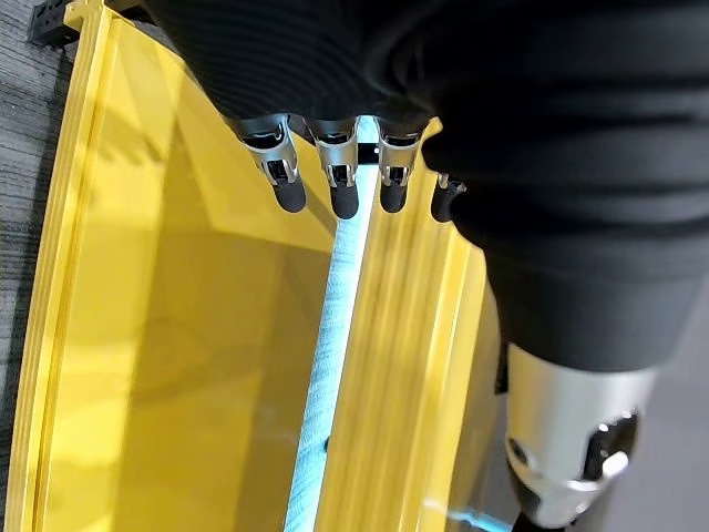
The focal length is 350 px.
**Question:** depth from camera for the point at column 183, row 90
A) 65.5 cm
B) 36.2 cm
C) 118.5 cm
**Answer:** B) 36.2 cm

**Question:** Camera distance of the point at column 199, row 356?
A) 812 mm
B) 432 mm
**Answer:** B) 432 mm

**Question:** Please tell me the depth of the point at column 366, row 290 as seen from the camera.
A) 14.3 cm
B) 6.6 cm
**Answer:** A) 14.3 cm

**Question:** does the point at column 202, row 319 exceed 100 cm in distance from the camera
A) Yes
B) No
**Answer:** B) No

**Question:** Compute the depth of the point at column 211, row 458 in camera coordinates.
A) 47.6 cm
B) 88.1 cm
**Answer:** A) 47.6 cm

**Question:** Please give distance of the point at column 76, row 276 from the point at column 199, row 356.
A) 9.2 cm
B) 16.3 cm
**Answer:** B) 16.3 cm

